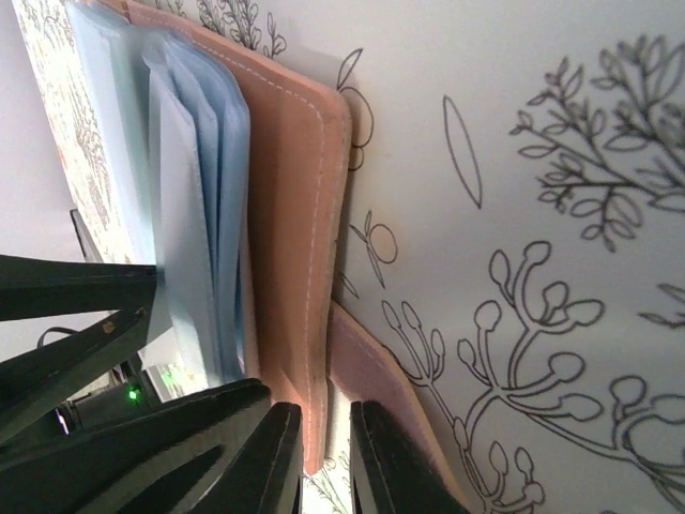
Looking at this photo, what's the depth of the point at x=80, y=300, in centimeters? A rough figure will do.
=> It's about 11 cm away.
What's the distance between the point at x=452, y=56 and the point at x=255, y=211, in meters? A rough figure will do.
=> That's roughly 0.06 m.
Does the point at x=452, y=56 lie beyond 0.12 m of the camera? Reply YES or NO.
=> NO
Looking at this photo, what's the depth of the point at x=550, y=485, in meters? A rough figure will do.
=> The point at x=550, y=485 sits about 0.06 m away.
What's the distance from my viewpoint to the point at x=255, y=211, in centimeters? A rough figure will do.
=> The camera is 10 cm from the point at x=255, y=211.
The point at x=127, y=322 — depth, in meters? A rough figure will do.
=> The camera is 0.13 m from the point at x=127, y=322.
